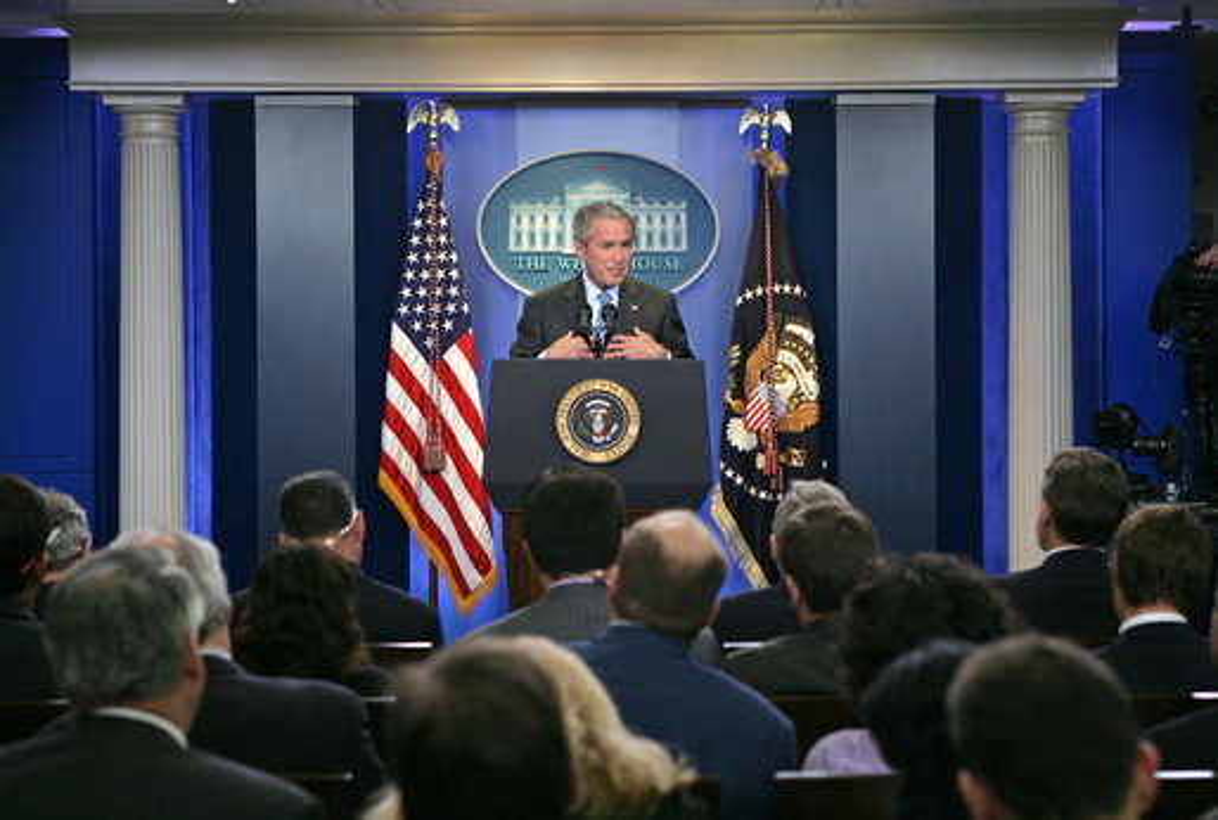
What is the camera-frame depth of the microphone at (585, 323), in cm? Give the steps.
Edges: (587, 306), (587, 345)
Real span across the view ≈ 14.7 cm
Span in the image = 345 - 306 = 39 px
Focal length ≈ 1590 px
Depth = focal length · real span / span in the image = 1590 · 14.7 / 39 = 599.3 cm
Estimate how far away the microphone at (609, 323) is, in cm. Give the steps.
Edges: (610, 302), (604, 351)
Real span across the view ≈ 18.7 cm
Span in the image = √((610 - 604)² + (351 - 302)²) = 49 px
Depth = focal length · real span / span in the image = 1590 · 18.7 / 49 = 606.8 cm
